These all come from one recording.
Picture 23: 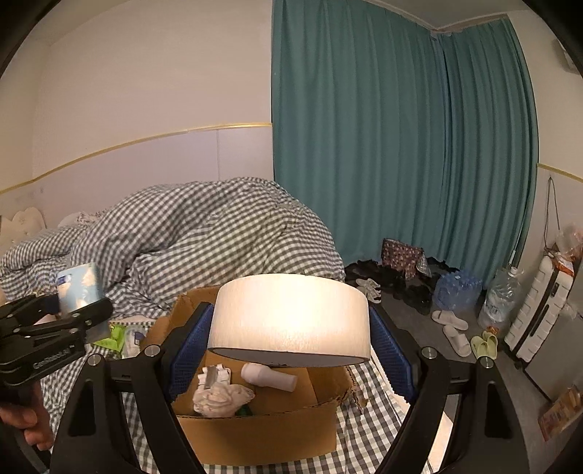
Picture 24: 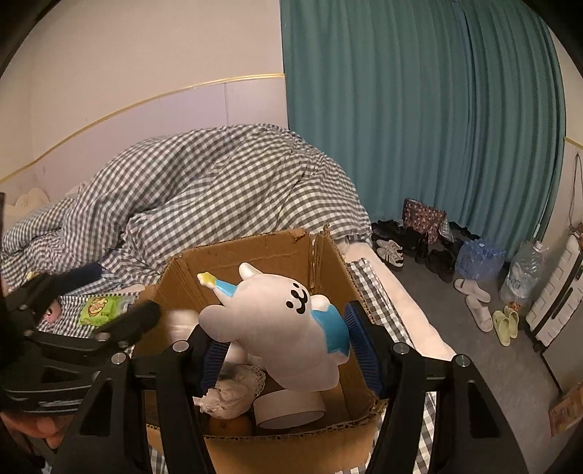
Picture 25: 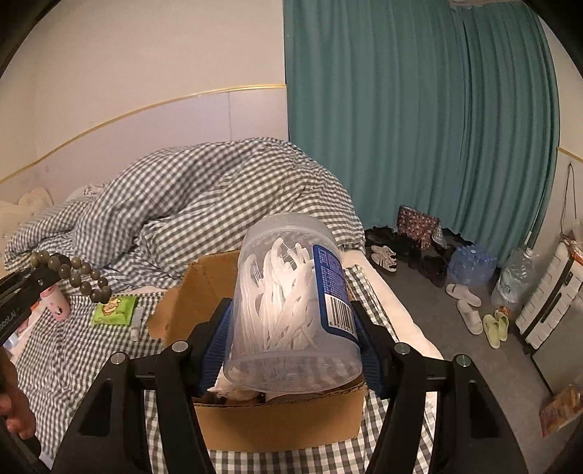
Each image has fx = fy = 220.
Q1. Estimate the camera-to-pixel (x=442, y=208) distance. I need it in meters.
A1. In camera coordinates, pixel (x=442, y=208) has a depth of 1.754 m.

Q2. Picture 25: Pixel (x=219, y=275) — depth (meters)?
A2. Pixel (x=219, y=275) is at a depth of 0.417 m.

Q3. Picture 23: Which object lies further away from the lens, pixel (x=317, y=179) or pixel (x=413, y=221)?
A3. In terms of distance to the camera, between pixel (x=317, y=179) and pixel (x=413, y=221) the larger belongs to pixel (x=413, y=221).

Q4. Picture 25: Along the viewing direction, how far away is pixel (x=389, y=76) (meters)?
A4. Pixel (x=389, y=76) appears at a camera distance of 1.131 m.

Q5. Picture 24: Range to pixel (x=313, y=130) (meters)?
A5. Pixel (x=313, y=130) is at a depth of 1.244 m.

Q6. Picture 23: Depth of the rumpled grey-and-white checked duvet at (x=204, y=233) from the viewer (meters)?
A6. The rumpled grey-and-white checked duvet at (x=204, y=233) lies at roughly 0.555 m from the camera.

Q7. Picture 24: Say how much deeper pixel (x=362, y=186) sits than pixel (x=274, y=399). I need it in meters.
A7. With pixel (x=274, y=399) set to zero depth, pixel (x=362, y=186) sits at 1.331 m.

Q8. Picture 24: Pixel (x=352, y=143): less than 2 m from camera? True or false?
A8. True

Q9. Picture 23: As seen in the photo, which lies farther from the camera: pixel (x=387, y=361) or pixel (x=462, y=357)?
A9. In terms of distance to the camera, between pixel (x=387, y=361) and pixel (x=462, y=357) the larger belongs to pixel (x=462, y=357).

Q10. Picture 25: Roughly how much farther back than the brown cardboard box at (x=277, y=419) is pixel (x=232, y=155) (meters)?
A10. How much farther pixel (x=232, y=155) is than the brown cardboard box at (x=277, y=419) from the camera: 0.378 m.

